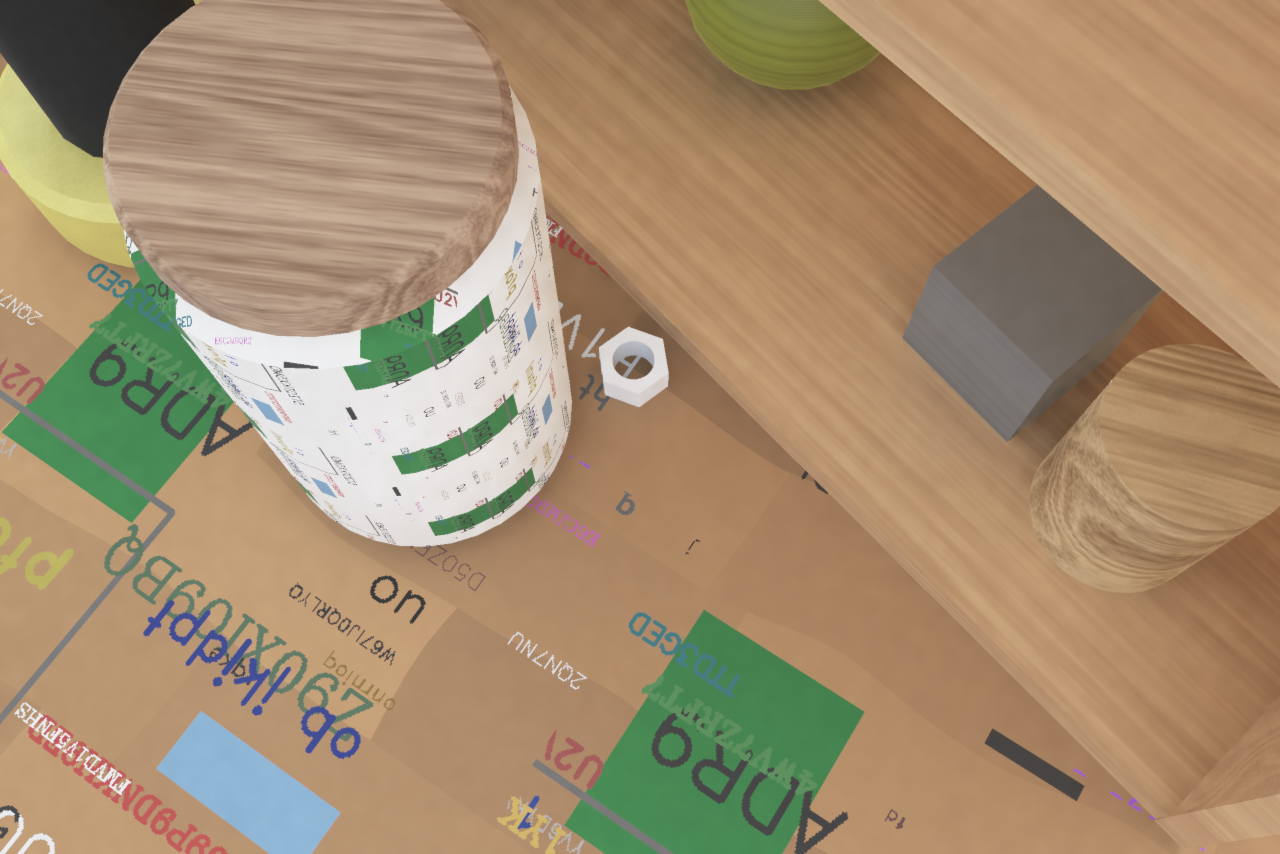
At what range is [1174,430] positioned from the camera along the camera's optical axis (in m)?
0.294

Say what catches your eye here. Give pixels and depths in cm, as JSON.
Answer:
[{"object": "jar", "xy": [353, 251], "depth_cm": 22.4}, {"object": "cylinder", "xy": [1160, 469], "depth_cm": 29.0}]

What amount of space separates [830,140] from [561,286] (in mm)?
98

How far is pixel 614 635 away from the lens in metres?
0.346

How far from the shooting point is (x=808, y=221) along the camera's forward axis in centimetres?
38.4

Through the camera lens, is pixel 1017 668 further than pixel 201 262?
Yes

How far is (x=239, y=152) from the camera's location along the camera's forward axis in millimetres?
232

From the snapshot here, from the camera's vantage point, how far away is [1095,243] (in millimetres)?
331

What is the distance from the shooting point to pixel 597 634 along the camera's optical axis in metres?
0.346

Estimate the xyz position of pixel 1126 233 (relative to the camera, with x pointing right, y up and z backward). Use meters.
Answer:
(0.073, 0.029, -0.185)

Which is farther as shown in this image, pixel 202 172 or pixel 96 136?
pixel 96 136

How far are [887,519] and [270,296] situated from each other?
192mm

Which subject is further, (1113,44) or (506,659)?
(506,659)

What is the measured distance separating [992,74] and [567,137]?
0.733 ft

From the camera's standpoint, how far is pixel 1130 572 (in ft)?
1.058

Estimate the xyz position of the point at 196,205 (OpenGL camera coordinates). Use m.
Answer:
(-0.082, 0.041, -0.228)

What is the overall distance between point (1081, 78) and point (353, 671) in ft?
0.800

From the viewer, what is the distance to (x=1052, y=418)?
1.179 feet
